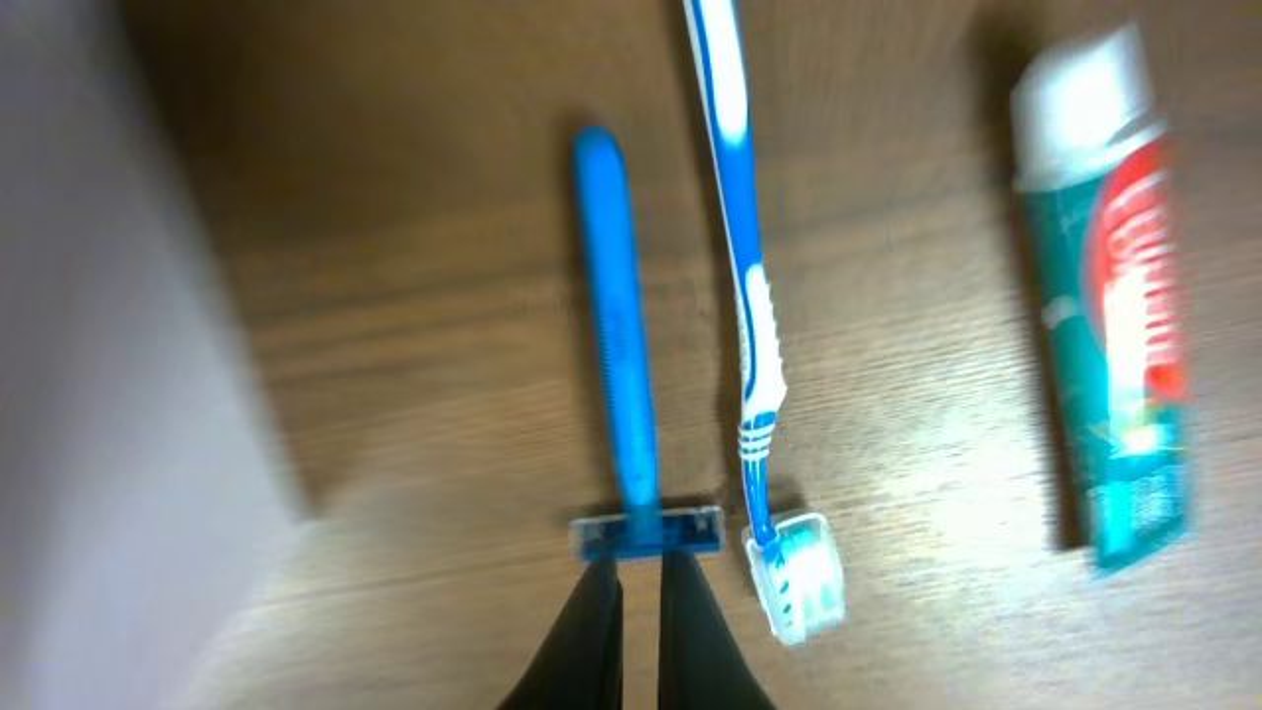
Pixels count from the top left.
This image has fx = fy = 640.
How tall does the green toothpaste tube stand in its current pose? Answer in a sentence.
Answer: In this pose, the height of the green toothpaste tube is 0.9 inches.
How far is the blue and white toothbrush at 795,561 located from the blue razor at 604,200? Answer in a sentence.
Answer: A straight line from the blue and white toothbrush at 795,561 to the blue razor at 604,200 would be 4.4 inches long.
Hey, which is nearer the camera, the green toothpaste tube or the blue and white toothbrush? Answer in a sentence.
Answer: Of the green toothpaste tube and the blue and white toothbrush, the camera is closer to the green toothpaste tube.
